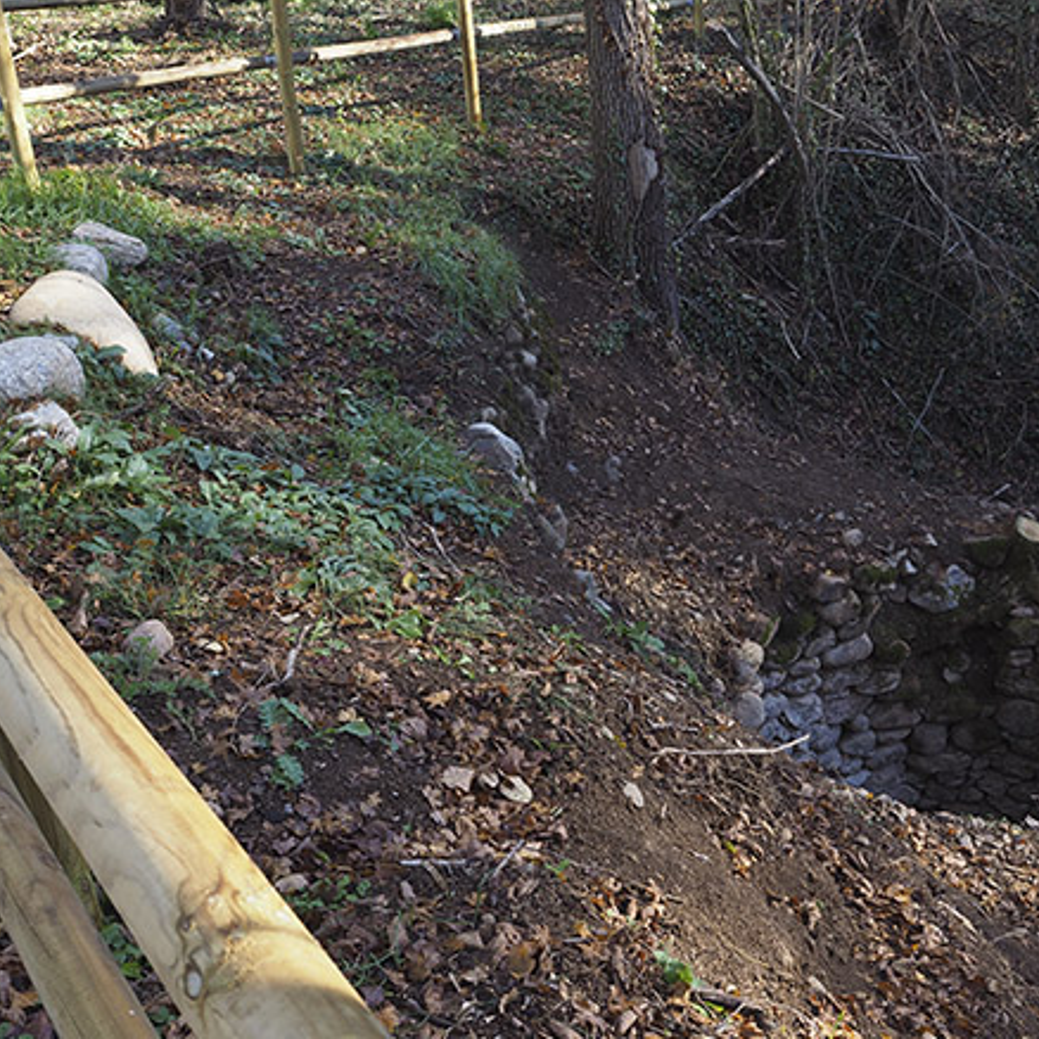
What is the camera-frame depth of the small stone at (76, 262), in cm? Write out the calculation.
Edges: (51, 249), (109, 271)
True size across the line of sight ≈ 29.9 cm
Size in pixels = √((109 − 51)² + (271 − 249)²) = 62 px
Focal length ≈ 1090 px
Distance from the camera = focal length × true size ÷ size in pixels = 1090 × 29.9 ÷ 62 = 525.7 cm
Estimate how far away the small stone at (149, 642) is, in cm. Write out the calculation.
Edges: (123, 642), (175, 642)
True size across the line of sight ≈ 14.9 cm
Size in pixels = 175 − 123 = 52 px
Distance from the camera = focal length × true size ÷ size in pixels = 1090 × 14.9 ÷ 52 = 312.3 cm
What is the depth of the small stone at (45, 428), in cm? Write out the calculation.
Edges: (9, 419), (82, 435)
True size across the line of sight ≈ 26.7 cm
Size in pixels = √((82 − 9)² + (435 − 419)²) = 75 px
Distance from the camera = focal length × true size ÷ size in pixels = 1090 × 26.7 ÷ 75 = 388.0 cm
